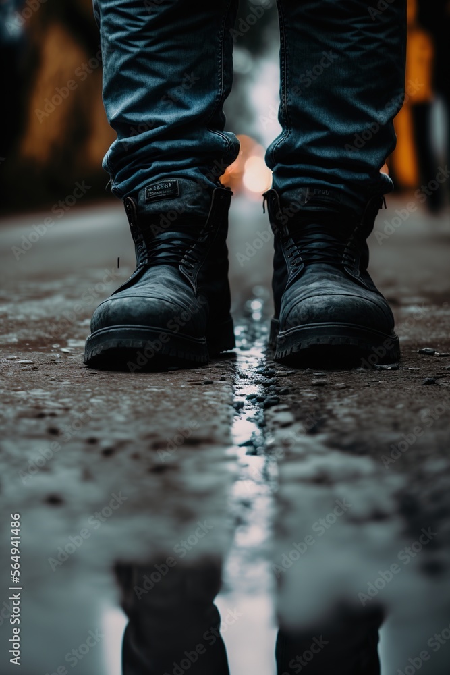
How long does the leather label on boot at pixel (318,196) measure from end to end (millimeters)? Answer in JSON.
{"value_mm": 40}
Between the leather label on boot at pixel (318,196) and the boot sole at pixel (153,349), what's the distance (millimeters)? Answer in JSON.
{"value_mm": 241}
